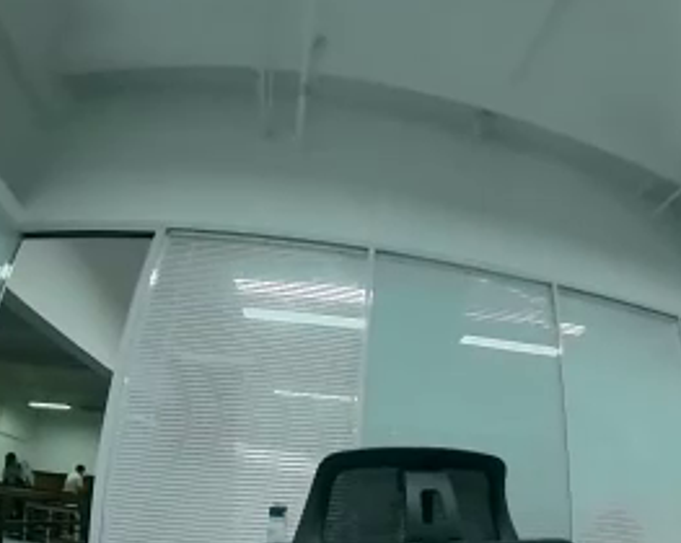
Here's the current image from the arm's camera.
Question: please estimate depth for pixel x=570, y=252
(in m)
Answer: I'd say 2.244 m.

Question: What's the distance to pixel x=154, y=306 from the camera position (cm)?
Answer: It's about 188.3 cm away.

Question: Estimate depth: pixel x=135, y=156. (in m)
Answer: 2.378 m, roughly.

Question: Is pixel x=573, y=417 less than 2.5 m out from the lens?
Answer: Yes.

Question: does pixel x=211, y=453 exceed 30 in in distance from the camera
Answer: Yes.

